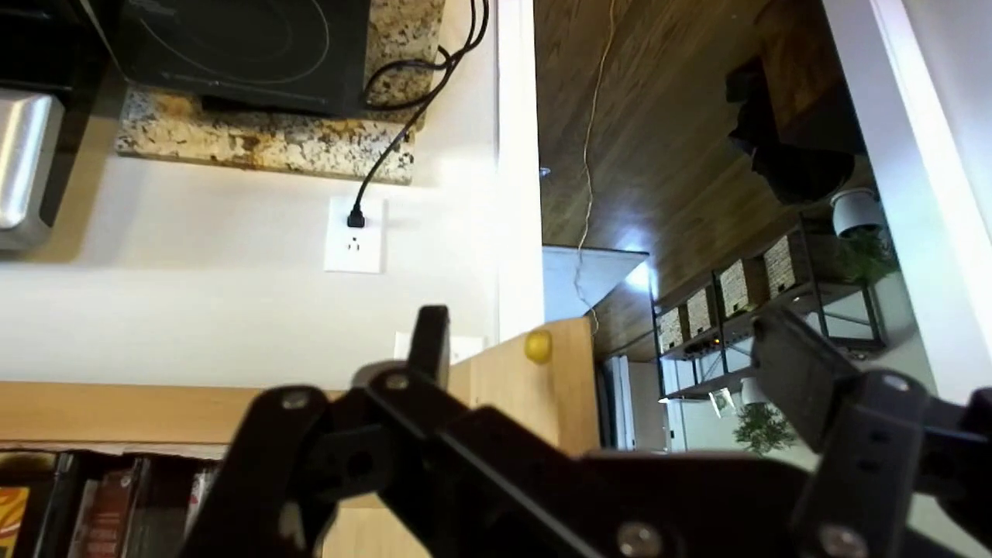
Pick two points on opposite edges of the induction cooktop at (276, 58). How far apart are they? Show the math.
Physical size: about 29.8 cm
Edge pixels: (115, 58), (364, 58)
Size in pixels = 364 - 115 = 249 px
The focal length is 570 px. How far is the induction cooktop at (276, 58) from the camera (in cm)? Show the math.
Distance = focal length * physical size / size in pixels = 570 * 29.8 / 249 = 68.2 cm
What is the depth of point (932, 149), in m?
1.116
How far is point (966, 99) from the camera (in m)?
1.140
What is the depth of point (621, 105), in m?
2.335
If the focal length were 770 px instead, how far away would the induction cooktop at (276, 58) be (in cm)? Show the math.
Distance = focal length * physical size / size in pixels = 770 * 29.8 / 249 = 92.2 cm
